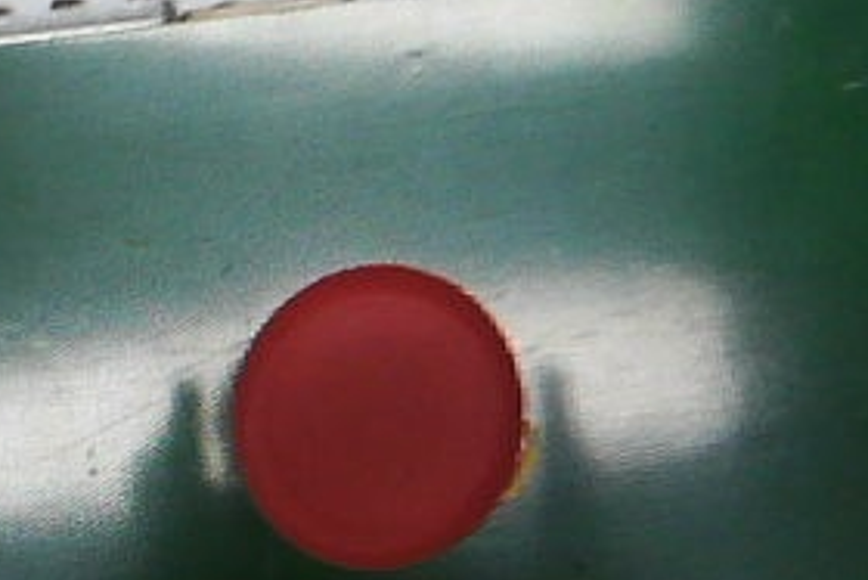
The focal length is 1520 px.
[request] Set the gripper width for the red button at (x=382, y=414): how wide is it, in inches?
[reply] Probably around 1.4in.
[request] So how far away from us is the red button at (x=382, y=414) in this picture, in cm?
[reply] Approximately 18.2cm.
